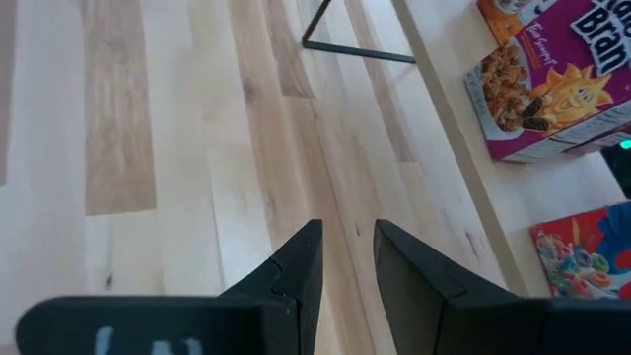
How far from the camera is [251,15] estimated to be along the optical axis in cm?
37.3

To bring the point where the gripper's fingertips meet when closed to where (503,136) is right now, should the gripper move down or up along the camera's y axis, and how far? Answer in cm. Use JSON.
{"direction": "up", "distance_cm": 4.7}

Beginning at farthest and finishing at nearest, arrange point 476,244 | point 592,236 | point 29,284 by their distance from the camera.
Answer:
point 476,244 → point 29,284 → point 592,236

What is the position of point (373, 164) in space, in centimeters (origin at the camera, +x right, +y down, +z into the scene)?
(6.3, -1.7, 37.1)

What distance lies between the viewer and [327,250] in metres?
0.304

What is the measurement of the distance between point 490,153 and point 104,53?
32.6 cm

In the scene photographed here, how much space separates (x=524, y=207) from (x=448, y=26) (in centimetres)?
15.9

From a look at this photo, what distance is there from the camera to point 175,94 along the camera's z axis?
293mm

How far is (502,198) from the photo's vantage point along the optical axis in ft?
0.692

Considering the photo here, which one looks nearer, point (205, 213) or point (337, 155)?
point (205, 213)

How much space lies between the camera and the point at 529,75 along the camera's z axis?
0.651 feet

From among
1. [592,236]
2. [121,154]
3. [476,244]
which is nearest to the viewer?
[592,236]

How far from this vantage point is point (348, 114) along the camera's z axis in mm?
384

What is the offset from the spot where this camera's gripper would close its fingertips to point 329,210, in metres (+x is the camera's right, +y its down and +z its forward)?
(0.001, 0.013, 0.212)

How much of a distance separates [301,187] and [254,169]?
0.160 ft

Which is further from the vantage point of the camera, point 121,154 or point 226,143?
point 226,143

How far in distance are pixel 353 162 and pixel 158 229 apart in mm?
207

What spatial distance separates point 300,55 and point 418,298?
363mm

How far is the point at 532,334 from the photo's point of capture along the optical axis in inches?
1.49

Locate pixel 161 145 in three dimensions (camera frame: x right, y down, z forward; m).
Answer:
(-0.133, -0.028, 0.269)

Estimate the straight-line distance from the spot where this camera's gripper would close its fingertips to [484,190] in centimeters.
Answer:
13.9

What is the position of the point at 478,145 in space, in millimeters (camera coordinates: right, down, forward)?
(112, -24, 222)

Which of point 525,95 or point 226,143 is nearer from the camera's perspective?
point 525,95

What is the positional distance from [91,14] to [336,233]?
0.301 meters

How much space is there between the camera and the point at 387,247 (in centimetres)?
8.8

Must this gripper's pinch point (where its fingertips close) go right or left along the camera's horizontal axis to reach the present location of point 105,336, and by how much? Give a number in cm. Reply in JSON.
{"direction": "left", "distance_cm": 3.4}

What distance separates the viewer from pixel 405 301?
77 mm
